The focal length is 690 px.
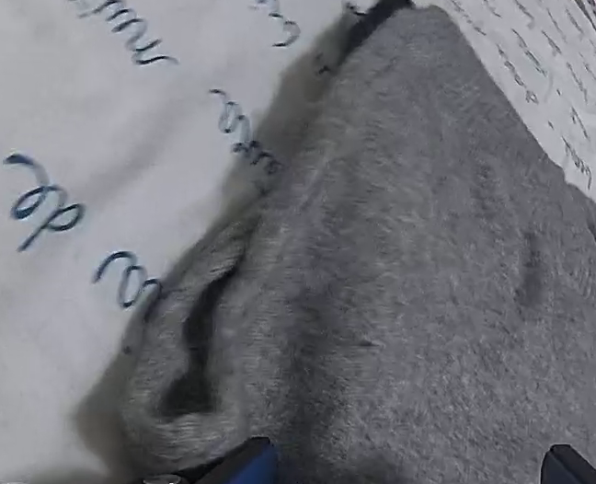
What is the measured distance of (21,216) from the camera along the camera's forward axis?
14.2cm

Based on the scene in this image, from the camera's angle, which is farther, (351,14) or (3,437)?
(351,14)

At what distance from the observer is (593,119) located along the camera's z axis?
0.526 m

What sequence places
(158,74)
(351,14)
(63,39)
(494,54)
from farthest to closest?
(494,54)
(351,14)
(158,74)
(63,39)

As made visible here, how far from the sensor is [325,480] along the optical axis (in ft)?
0.497

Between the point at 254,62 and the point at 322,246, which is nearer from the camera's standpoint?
the point at 322,246

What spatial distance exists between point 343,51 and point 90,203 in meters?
0.149

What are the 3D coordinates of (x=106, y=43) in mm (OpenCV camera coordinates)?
(-54, -55, 180)

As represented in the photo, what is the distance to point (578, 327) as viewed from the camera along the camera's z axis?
0.277m

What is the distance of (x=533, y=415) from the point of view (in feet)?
0.719

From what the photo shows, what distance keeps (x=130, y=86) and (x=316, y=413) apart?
0.323 ft

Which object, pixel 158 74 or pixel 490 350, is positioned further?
pixel 490 350

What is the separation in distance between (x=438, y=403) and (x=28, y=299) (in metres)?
0.113

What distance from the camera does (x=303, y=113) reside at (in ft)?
0.760

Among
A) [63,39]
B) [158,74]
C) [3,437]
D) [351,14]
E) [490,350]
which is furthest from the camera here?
[351,14]

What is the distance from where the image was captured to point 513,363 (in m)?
0.224

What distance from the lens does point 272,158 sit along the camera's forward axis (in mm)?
211

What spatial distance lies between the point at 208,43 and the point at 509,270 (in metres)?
0.136

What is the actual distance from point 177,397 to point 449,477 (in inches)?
3.14

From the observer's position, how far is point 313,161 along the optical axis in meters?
0.194

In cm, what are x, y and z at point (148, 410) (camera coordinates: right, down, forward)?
(-3.2, 3.4, 13.8)

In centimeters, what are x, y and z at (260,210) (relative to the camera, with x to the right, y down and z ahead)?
(-1.0, -0.9, 18.6)

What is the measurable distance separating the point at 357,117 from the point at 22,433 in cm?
14.2
